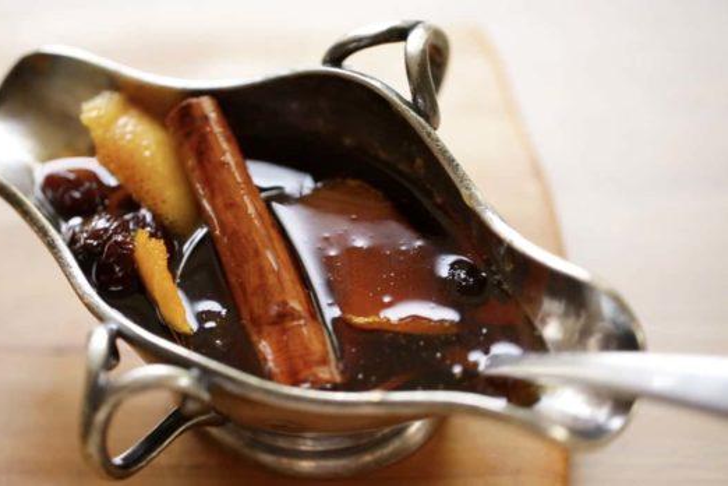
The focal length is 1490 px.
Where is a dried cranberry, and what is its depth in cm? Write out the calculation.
Pixel: (74, 192)
Edge pixels: (41, 189), (106, 196)
Span in the image = √((106 - 41)² + (196 - 189)²) = 65 px
Actual span ≈ 1.7 cm
Distance = focal length · actual span / span in the image = 1490 · 1.7 / 65 = 39.0 cm
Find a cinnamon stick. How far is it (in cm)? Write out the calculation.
Pixel: (253, 250)
Edge pixels: (186, 102), (311, 384)
Span in the image = √((311 - 186)² + (384 - 102)²) = 308 px
Actual span ≈ 7.4 cm
Distance = focal length · actual span / span in the image = 1490 · 7.4 / 308 = 35.8 cm
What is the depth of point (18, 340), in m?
0.393
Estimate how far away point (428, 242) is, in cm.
36.4
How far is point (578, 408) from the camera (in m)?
0.306
